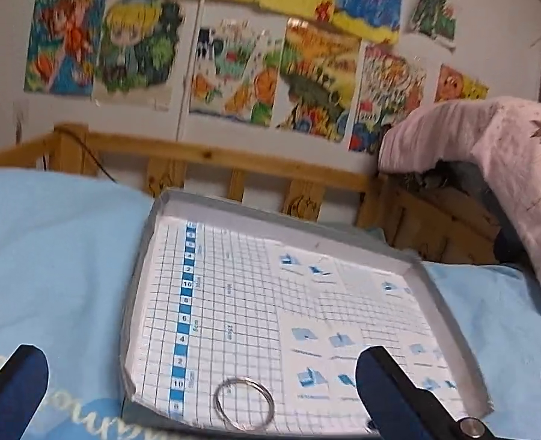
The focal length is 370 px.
the spot at (49, 91) camera range ... 100 centimetres.
greater camera distance (the spot at (275, 156), the spot at (89, 209)) ... The spot at (275, 156).
shallower of the spot at (479, 216) and the spot at (262, 185) ... The spot at (479, 216).
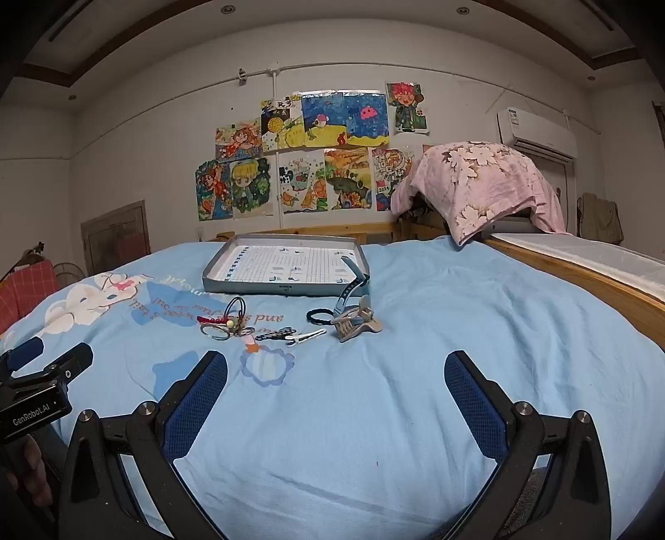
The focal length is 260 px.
the spot at (185, 94) camera range ... 119 centimetres.
greater camera distance (the spot at (363, 416), the spot at (494, 165)) ... The spot at (494, 165).
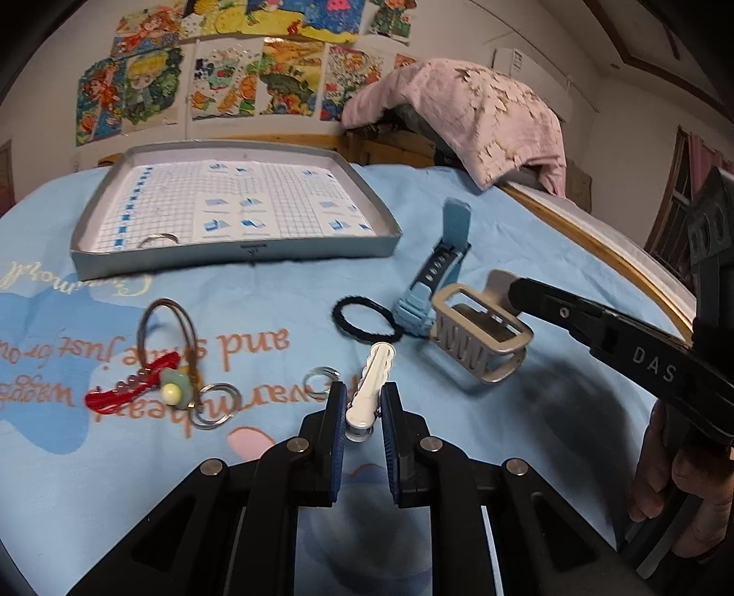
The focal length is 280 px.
the spot at (456, 220) camera range ... 18 centimetres.
greater camera distance (the spot at (277, 156), the spot at (552, 460)) ... The spot at (277, 156).
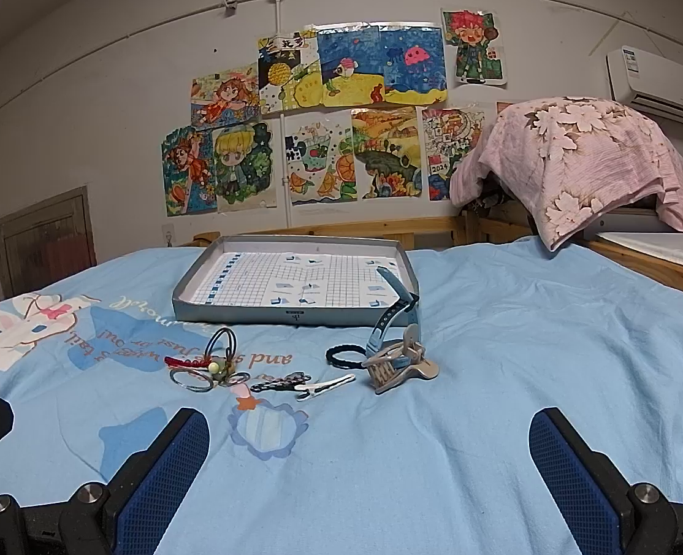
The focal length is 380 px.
the spot at (404, 0) camera range ... 127 centimetres.
greater camera distance (the spot at (623, 167), the spot at (91, 137)) ... The spot at (91, 137).
